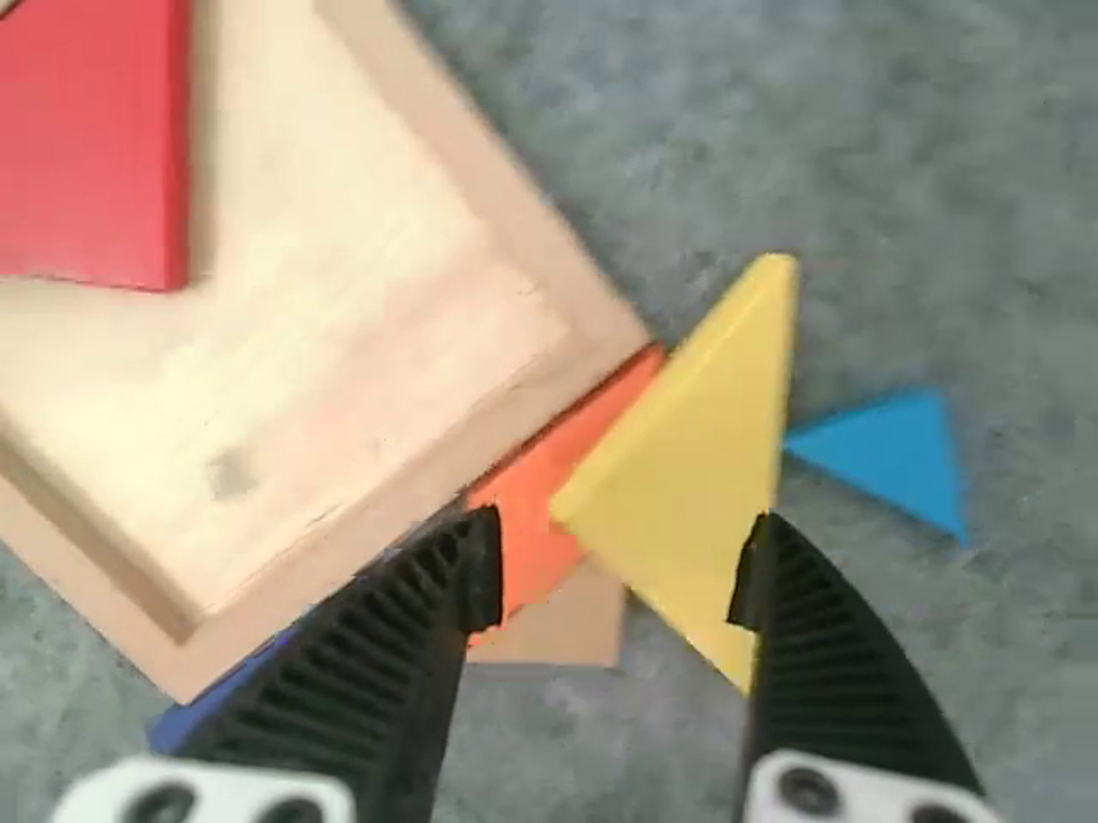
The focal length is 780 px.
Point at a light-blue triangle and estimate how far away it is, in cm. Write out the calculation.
Position in the image: (886, 455)
Opposite edges: (872, 496), (929, 388)
Size in pixels = √((929 − 872)² + (496 − 388)²) = 122 px
Physical size ≈ 2.5 cm
Distance = focal length × physical size / size in pixels = 780 × 2.5 / 122 = 16.0 cm
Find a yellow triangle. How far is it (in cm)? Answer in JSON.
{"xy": [687, 455], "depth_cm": 15.1}
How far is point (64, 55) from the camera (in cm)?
13.4
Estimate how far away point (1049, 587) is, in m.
0.18
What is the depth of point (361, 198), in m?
0.15
